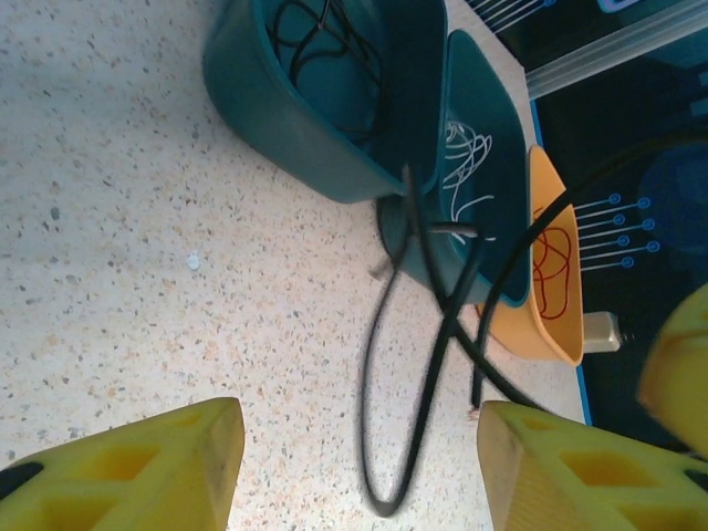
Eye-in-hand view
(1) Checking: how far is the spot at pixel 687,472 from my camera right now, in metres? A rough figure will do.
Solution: 0.06 metres
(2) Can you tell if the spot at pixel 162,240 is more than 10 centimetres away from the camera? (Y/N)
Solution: Y
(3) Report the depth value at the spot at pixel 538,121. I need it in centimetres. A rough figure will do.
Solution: 82 centimetres
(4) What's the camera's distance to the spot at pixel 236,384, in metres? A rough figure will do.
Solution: 0.23 metres
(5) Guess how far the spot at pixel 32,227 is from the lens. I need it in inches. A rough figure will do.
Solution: 7 inches
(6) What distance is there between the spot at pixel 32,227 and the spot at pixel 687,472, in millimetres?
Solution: 213 millimetres
